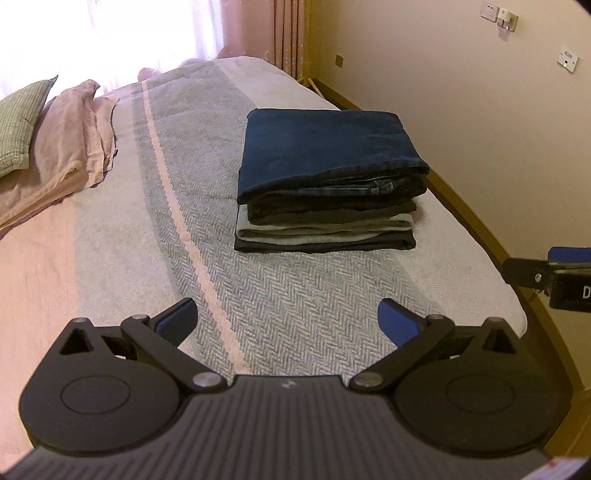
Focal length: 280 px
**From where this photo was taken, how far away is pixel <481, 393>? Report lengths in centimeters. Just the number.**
4.8

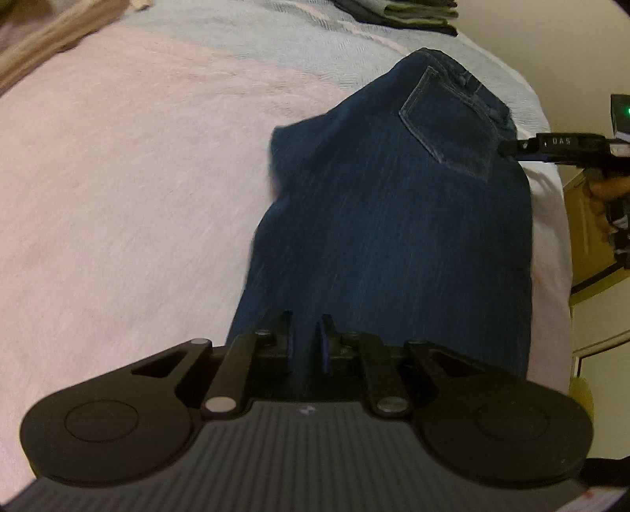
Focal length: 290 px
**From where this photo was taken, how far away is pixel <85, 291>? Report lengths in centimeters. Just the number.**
14.4

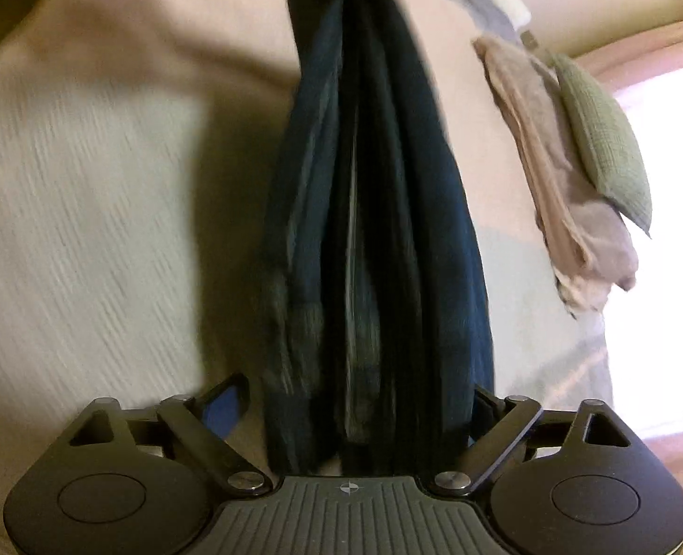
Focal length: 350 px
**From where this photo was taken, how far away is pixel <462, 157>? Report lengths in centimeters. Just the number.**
41.3

